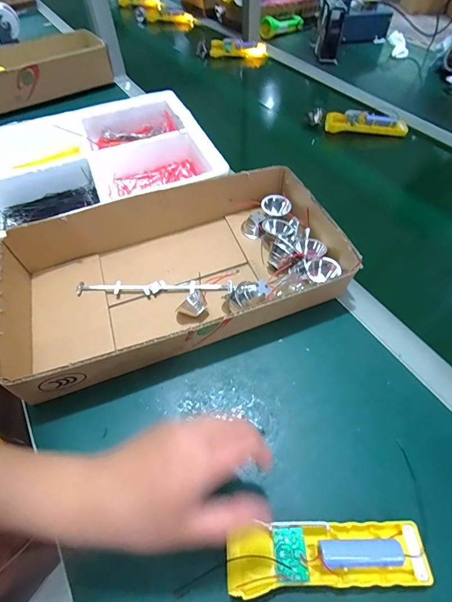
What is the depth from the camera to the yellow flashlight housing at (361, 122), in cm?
69.4
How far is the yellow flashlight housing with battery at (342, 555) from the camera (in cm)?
27.6
